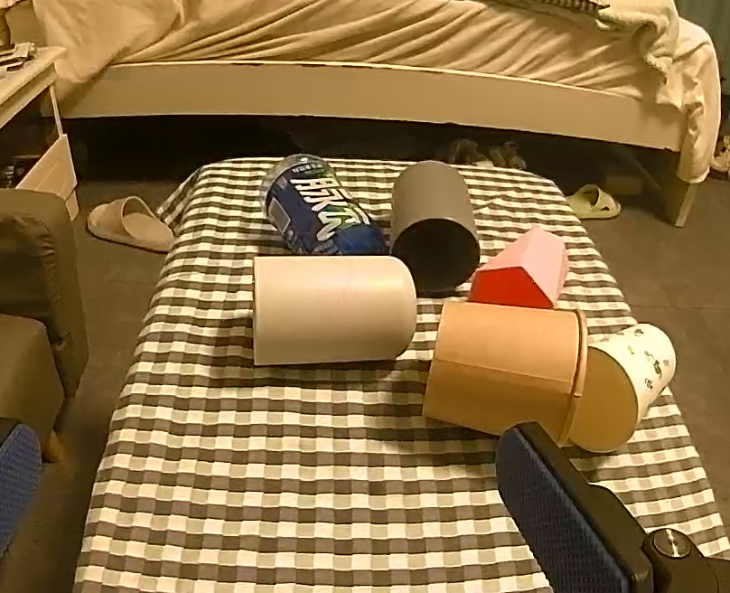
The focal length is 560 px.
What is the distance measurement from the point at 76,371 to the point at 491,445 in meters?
0.670

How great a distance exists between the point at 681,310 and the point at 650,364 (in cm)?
114.0

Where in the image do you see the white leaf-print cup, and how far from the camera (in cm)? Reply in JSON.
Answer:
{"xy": [634, 386], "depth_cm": 30.1}

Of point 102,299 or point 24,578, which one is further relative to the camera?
point 102,299

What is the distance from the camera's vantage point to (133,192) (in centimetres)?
141.1

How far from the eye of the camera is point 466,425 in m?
0.323

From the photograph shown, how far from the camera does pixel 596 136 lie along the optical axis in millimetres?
1375

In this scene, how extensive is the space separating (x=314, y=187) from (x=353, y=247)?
0.222 feet

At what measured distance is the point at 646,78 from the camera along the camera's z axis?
1.274 m

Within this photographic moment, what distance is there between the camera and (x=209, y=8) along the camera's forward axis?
1.134 metres

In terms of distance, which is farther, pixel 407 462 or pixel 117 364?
pixel 117 364

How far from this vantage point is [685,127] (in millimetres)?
1348

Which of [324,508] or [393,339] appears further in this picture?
[393,339]

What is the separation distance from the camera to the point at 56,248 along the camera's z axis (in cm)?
63.1

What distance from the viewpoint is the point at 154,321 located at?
38.8cm

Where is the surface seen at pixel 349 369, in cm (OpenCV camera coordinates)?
(-1.0, 4.9, 37.6)

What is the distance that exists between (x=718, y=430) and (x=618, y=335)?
36.06 inches

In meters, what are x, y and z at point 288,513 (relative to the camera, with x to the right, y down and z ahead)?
(-0.039, 0.121, 0.292)
